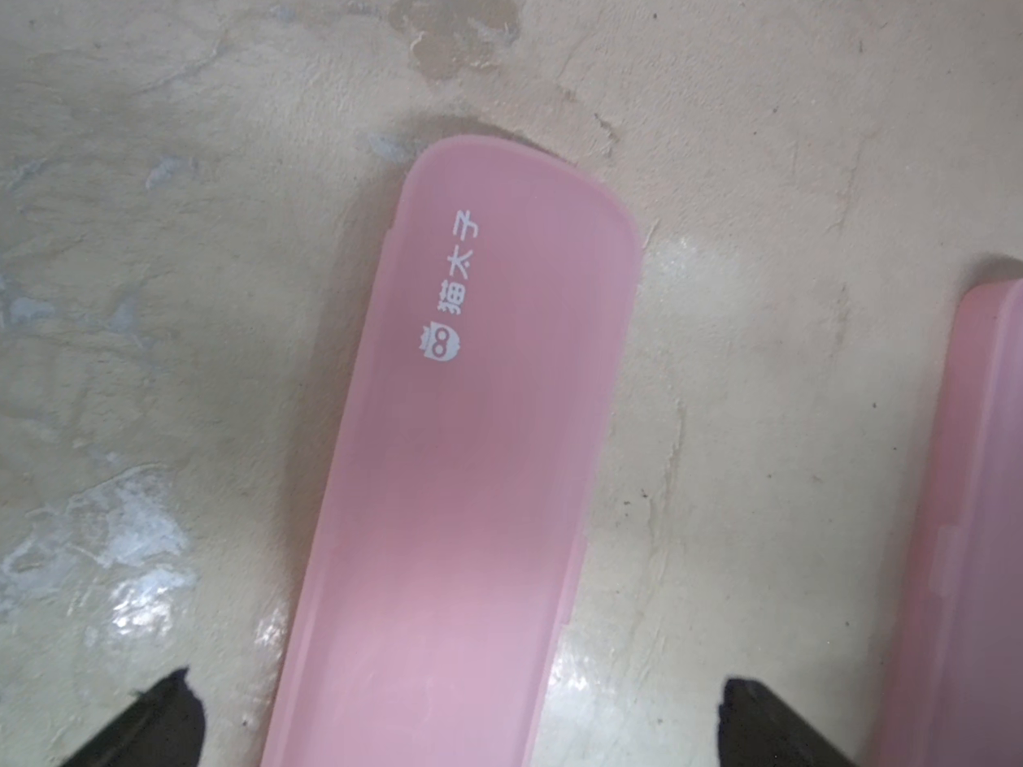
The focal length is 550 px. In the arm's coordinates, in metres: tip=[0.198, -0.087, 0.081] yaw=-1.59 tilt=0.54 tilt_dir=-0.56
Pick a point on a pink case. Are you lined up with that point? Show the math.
Pink case: at (438, 588)
Where the gripper would land: (412, 598)
Offset right in the image ≈ 0.007 m
Offset up in the image ≈ 0.002 m
Image right, in the arm's axes = (cos(yaw), sin(yaw)) = (cos(-1.59), sin(-1.59)) = (-0.019, -1.000)
Image up, in the arm's axes = (-sin(yaw), cos(yaw)) = (1.000, -0.019)
Move = offset right × image right + offset up × image up = 0.007 × (-0.019, -1.000) + 0.002 × (1.000, -0.019) = (0.002, -0.007) m
New position = tip + move = (0.198, -0.087) + (0.002, -0.007) = (0.200, -0.094) m
Distance to move = √(0.002² + (-0.007)²) = 0.007 m
Lined up (within 0.02 m)? 0.007 < 0.02, so yes
